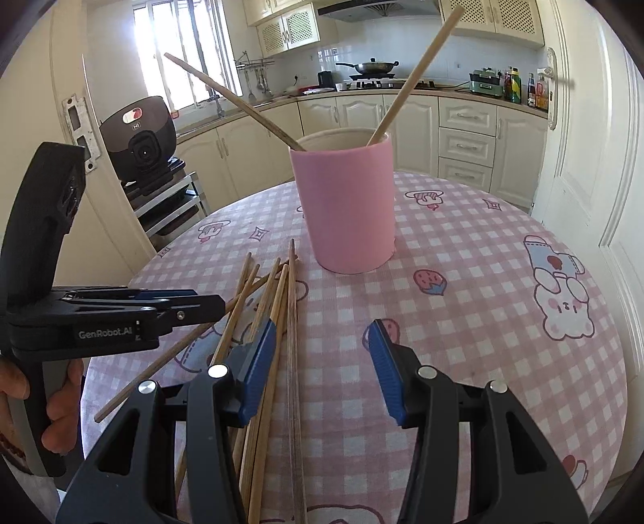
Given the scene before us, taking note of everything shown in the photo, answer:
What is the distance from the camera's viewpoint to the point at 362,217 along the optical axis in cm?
17.8

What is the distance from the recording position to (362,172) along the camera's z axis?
0.508ft

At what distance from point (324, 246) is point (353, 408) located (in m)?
0.129

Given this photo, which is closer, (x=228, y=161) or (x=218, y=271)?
(x=218, y=271)

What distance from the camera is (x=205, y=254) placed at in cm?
27.7

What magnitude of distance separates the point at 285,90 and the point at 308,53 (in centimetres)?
51.2

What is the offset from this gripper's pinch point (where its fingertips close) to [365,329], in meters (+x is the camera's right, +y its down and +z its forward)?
(0.030, 0.011, 0.040)

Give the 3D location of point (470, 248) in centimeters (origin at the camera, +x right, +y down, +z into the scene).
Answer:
(14.4, -1.3, 21.0)

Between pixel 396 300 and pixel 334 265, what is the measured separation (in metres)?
0.061

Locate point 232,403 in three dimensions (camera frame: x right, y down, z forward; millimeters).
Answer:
(-28, 45, 67)

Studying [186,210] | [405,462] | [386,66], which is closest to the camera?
[405,462]

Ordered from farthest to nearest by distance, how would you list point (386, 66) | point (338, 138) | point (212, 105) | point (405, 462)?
point (212, 105), point (386, 66), point (338, 138), point (405, 462)

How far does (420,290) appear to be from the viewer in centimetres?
18.6

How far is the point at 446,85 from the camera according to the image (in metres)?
1.444

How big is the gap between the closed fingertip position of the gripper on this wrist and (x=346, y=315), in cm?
5.6

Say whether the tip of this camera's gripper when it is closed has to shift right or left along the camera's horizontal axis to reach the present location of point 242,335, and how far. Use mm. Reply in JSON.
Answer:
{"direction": "left", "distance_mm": 63}

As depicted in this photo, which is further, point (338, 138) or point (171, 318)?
point (338, 138)

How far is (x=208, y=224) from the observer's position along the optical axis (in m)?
0.338

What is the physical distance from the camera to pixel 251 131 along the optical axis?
1.592m

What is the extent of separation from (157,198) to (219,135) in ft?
3.086

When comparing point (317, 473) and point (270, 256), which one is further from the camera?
point (270, 256)

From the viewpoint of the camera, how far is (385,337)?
0.099 metres

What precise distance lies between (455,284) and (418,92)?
166.0 centimetres

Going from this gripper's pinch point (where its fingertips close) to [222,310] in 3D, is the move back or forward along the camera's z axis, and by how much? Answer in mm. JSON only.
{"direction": "forward", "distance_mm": 28}

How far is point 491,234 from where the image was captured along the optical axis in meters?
0.219

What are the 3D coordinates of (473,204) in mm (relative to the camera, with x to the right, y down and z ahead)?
(191, -72, 265)

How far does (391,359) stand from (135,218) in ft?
1.480
